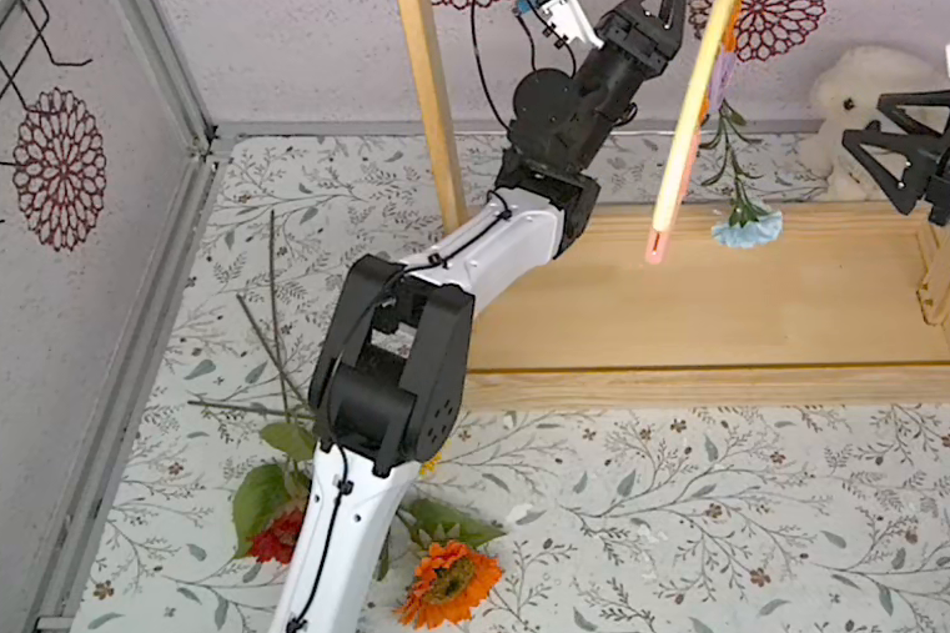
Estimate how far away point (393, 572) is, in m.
0.871
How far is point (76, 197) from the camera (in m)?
1.013
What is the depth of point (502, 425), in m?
0.969
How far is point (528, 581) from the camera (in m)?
0.863
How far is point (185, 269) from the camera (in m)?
1.123
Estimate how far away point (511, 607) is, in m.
0.848
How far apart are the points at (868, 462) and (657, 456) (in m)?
0.214
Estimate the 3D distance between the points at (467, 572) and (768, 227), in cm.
44.0
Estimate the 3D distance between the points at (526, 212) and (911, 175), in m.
0.311
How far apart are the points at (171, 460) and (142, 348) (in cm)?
17.0
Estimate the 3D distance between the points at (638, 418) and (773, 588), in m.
0.210
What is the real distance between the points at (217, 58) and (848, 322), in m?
0.843
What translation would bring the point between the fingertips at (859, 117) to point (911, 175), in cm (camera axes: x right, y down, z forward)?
2.4, 5.0, -5.7
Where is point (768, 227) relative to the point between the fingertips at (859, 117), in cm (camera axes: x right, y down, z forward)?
-4.3, 9.4, 17.9
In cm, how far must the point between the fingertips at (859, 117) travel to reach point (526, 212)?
28.9
